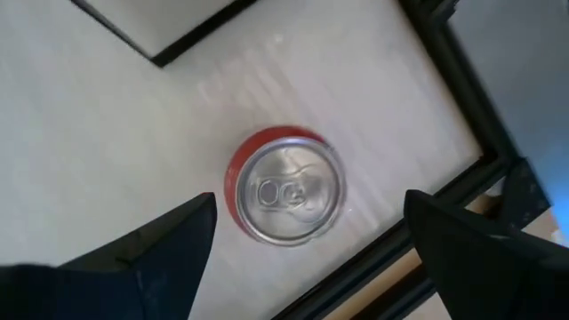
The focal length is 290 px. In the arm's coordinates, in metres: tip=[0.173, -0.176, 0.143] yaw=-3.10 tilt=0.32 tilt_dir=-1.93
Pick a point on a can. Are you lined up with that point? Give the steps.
Can: at (285, 179)
Spot straight below the gripper: (296, 192)
Error right in the picture ≈ -0.006 m
Error up in the picture ≈ 0.007 m
Picture right, in the arm's axes = (cos(yaw), sin(yaw)) = (cos(-3.10), sin(-3.10)) = (-0.999, -0.042)
Picture up, in the arm's axes = (-sin(yaw), cos(yaw)) = (0.042, -0.999)
Move = error right * picture right + error up * picture up = -0.006 * (-0.999, -0.042) + 0.007 * (0.042, -0.999) = (0.006, -0.007) m
Target = tip + move = (0.173, -0.176) + (0.006, -0.007) = (0.179, -0.183) m
Length of the move = sqrt(0.006^2 + (-0.007)^2) = 0.009 m
Lined up (within 0.02 m)? 0.009 < 0.02, so yes
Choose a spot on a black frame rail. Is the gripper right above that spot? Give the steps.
Black frame rail: at (500, 163)
Spot straight below the gripper: (296, 192)
Error right in the picture ≈ 0.231 m
Error up in the picture ≈ 0.003 m
Picture right, in the arm's axes = (cos(yaw), sin(yaw)) = (cos(-3.10), sin(-3.10)) = (-0.999, -0.042)
Picture up, in the arm's axes = (-sin(yaw), cos(yaw)) = (0.042, -0.999)
Move = error right * picture right + error up * picture up = 0.231 * (-0.999, -0.042) + 0.003 * (0.042, -0.999) = (-0.231, -0.013) m
Target = tip + move = (0.173, -0.176) + (-0.231, -0.013) = (-0.058, -0.189) m
Length of the move = sqrt((-0.231)^2 + (-0.013)^2) = 0.231 m
Lined up (within 0.02 m)? 0.231 >= 0.02, so no
